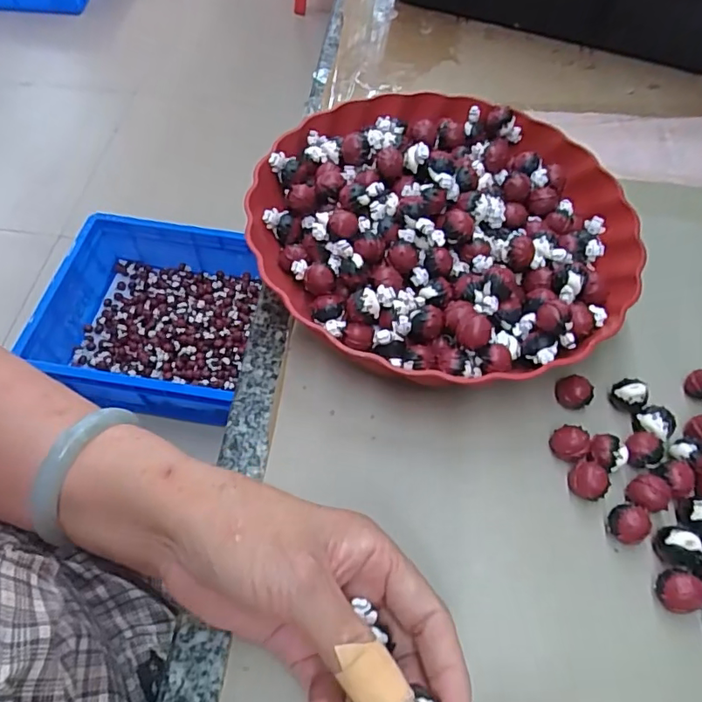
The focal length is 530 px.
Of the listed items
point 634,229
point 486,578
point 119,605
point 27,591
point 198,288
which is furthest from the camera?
point 198,288

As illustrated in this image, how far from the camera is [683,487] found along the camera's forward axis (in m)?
0.285

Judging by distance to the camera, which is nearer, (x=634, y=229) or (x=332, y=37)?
(x=634, y=229)

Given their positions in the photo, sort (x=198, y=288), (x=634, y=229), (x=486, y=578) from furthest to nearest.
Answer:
(x=198, y=288) > (x=634, y=229) > (x=486, y=578)

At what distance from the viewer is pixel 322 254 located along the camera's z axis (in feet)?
1.106

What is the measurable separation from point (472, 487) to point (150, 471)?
16.7 centimetres

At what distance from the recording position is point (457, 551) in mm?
273

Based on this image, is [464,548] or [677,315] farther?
[677,315]

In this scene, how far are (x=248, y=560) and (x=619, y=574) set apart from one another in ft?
0.639

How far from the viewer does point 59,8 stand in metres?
2.064

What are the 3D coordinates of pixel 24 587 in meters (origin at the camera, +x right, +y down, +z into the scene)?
(-0.113, 0.082, 0.183)

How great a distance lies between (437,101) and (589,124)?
0.548 ft

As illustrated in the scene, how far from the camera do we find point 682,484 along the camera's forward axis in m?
0.284

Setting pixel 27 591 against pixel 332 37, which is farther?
pixel 332 37

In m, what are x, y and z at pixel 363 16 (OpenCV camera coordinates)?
(0.013, -0.348, 0.551)

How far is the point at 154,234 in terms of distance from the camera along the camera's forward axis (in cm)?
121.1

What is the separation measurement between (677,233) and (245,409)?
1.235 ft

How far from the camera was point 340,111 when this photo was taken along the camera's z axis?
398 millimetres

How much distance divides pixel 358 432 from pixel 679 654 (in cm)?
18.8

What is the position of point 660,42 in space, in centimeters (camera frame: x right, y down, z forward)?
(30.9, -30.8, 52.9)

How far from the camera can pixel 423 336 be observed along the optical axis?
31.0 cm

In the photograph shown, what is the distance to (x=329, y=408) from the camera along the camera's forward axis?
0.315m
